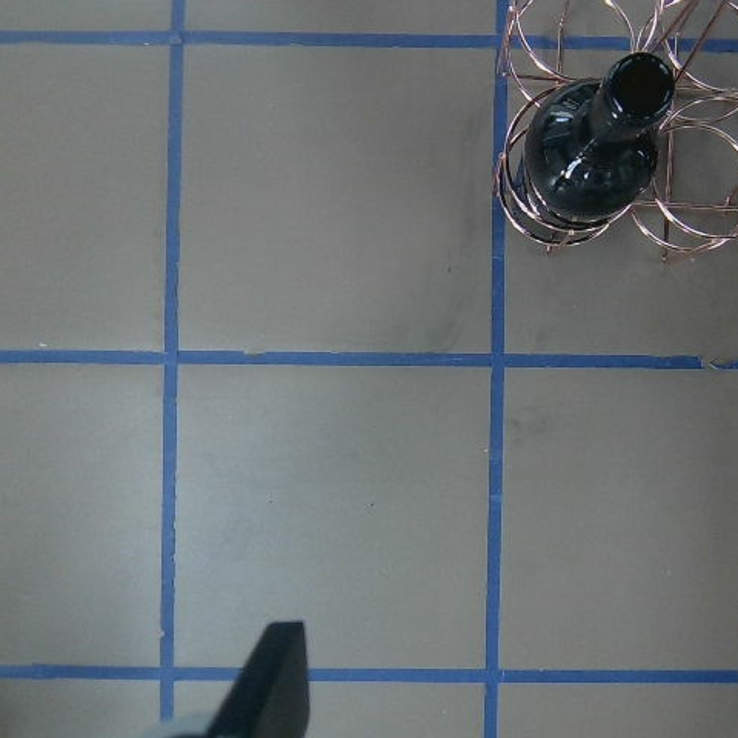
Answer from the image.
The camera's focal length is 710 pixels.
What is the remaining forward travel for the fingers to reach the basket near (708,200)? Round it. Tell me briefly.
Approximately 0.39 m.
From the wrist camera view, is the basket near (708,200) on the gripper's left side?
No.
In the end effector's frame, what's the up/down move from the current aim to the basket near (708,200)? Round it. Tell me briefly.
0.15 m up in the tool frame.
